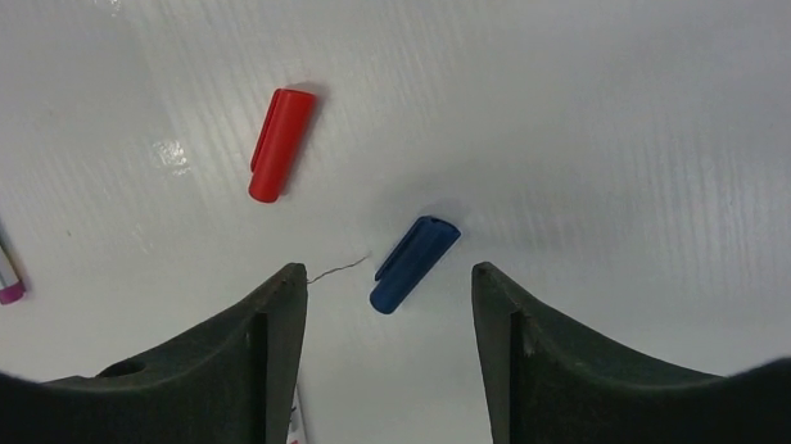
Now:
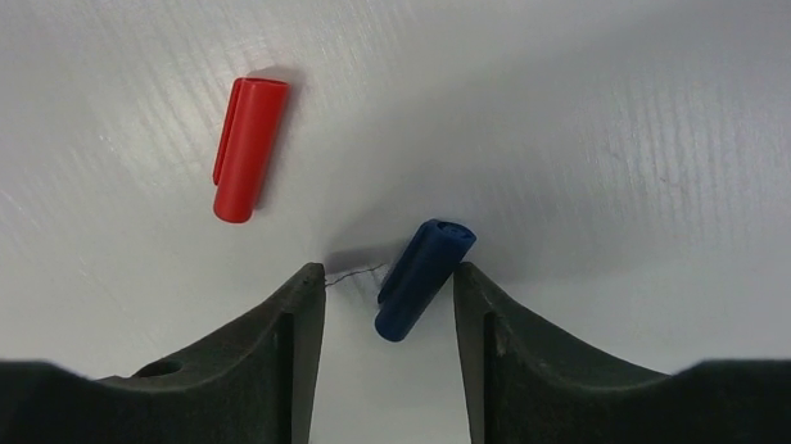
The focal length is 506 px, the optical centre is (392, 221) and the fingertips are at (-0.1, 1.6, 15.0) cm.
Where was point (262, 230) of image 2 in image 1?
[286, 211]
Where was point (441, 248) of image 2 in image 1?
[431, 238]
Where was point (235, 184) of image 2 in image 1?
[267, 172]
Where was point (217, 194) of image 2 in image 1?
[252, 179]
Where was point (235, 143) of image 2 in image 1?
[270, 139]
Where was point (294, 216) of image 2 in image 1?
[313, 202]
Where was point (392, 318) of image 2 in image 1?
[385, 294]
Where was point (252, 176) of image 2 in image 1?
[281, 167]
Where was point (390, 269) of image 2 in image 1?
[387, 254]
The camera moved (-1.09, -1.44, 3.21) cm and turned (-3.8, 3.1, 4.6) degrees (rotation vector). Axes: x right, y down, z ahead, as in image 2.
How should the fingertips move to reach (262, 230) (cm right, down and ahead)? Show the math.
Same point in image 1: (286, 211)
Lens distortion: small
Corrected for the turn = (286, 211) rotated by (3.8, -3.1, -4.6) degrees = (255, 187)
Disparity in y = 187 - 230 = -43 px
Pixels from centre = 187 - 221 = -34 px
Depth = (focal length * move down - pixels from centre * move ahead) / disparity = (506 * (-1.44) - (-34) * 3.21) / (-43) = (-728.64 - (-109.14)) / (-43) = -619.5 / (-43) = 14.4 cm
Right of the camera = (x - centre x) * depth / focal length = (262 - 392) * 14.4 / 506 = -3.7 cm
Down from the camera = (y - centre y) * depth / focal length = (230 - 221) * 14.4 / 506 = 0.3 cm
Offset = (right, down, depth) - fingertips = (-3.7, 0.3, 14.4) - (-0.1, 1.6, 15.0) = (-3.6, -1.3, -0.6) cm
Between the fingers? maybe
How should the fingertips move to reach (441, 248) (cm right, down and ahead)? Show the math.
Same point in image 1: (431, 238)
Lens distortion: small
Corrected for the turn = (431, 238) rotated by (3.8, -3.1, -4.6) degrees = (403, 202)
Disparity in y = 202 - 248 = -46 px
Pixels from centre = 202 - 221 = -19 px
Depth = (focal length * move down - pixels from centre * move ahead) / disparity = (506 * (-1.44) - (-19) * 3.21) / (-46) = (-728.64 - (-60.99)) / (-46) = -667.65 / (-46) = 14.5 cm
Right of the camera = (x - centre x) * depth / focal length = (441 - 392) * 14.5 / 506 = 1.4 cm
Down from the camera = (y - centre y) * depth / focal length = (248 - 221) * 14.5 / 506 = 0.8 cm
Offset = (right, down, depth) - fingertips = (1.4, 0.8, 14.5) - (-0.1, 1.6, 15.0) = (1.5, -0.8, -0.5) cm
Between the fingers? yes
